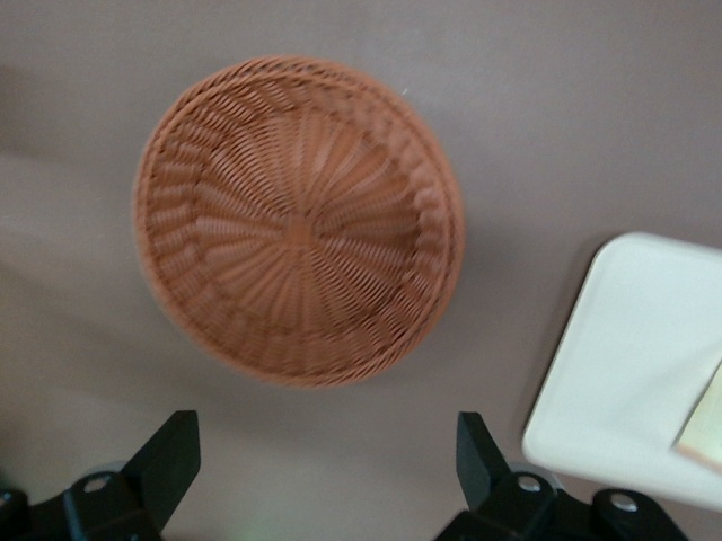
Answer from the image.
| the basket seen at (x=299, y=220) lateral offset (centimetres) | 4.8 to the left |
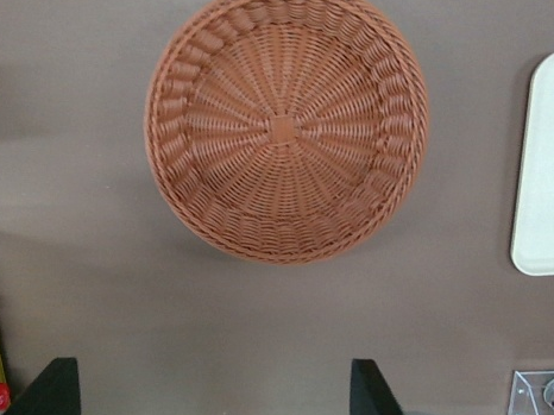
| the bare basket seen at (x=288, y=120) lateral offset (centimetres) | 5.4 to the right |
